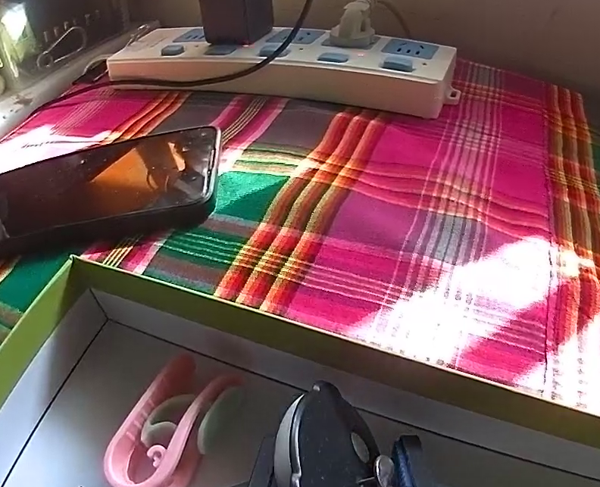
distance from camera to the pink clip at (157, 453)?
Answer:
11.4 cm.
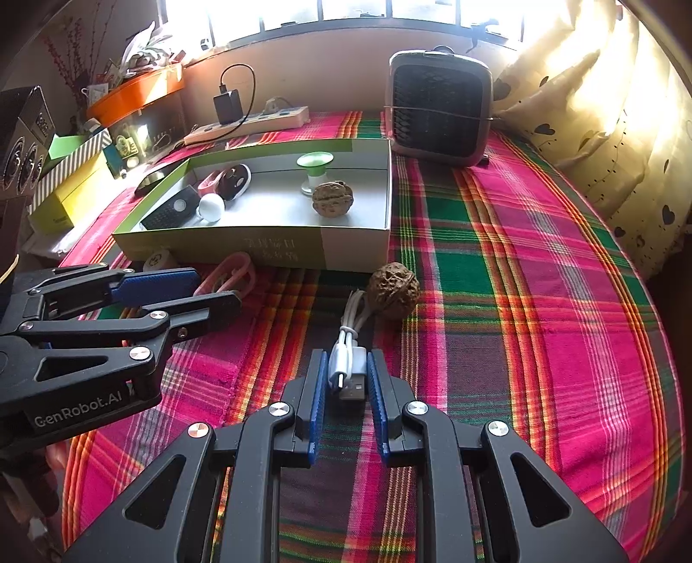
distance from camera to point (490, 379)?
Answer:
11.6 cm.
